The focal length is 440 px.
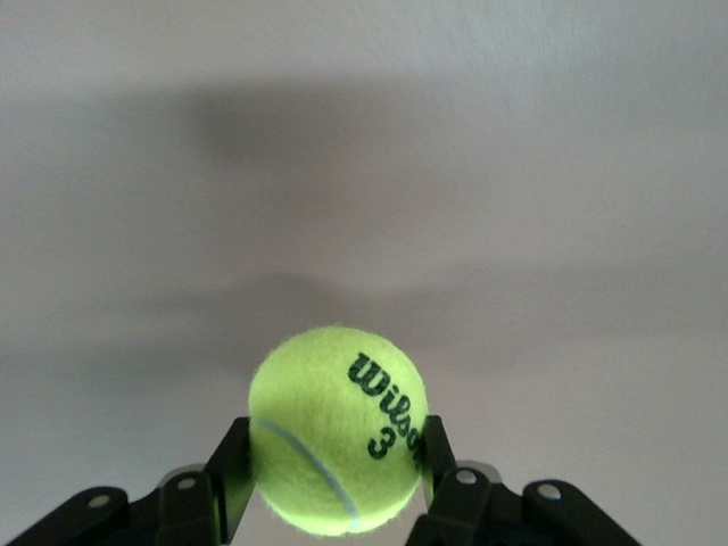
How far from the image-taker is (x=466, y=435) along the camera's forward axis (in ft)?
0.879

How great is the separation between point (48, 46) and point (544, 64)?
0.684ft

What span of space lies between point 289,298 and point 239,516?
11.5 centimetres

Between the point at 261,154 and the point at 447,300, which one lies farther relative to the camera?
the point at 447,300

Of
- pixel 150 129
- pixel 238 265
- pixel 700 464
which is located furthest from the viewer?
pixel 700 464

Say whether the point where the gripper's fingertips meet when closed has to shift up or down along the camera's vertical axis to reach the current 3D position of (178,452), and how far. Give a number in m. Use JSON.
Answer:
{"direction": "down", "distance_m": 0.054}

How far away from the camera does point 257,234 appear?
217 mm

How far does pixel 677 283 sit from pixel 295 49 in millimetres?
217

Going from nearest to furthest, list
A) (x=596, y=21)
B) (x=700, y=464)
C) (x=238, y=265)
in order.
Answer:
(x=596, y=21), (x=238, y=265), (x=700, y=464)

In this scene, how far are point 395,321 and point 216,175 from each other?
0.115 meters

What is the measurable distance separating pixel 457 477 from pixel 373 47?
163 millimetres

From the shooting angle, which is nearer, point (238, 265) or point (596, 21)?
point (596, 21)

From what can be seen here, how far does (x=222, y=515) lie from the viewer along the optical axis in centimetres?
11.8

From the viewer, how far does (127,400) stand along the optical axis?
263 mm

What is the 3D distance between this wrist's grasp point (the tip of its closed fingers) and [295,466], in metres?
0.031

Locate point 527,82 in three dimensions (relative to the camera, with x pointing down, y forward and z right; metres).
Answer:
(-0.082, 0.186, 0.068)

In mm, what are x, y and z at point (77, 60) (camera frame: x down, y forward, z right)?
(-91, 186, -123)

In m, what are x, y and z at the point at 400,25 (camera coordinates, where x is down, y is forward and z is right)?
(-0.101, 0.178, 0.014)

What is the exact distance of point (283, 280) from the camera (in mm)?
227

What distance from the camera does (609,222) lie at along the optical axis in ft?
0.691

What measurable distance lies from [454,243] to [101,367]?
8.35 inches

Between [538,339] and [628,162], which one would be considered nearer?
[628,162]

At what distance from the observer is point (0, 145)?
20.1 cm

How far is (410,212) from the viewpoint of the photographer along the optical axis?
0.691 ft

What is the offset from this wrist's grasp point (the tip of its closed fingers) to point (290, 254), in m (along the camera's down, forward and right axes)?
(-0.070, 0.057, -0.027)

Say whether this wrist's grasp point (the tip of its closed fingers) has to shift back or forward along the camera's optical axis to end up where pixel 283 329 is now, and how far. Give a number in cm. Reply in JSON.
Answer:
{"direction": "forward", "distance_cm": 7.6}

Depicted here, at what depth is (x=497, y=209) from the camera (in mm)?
209
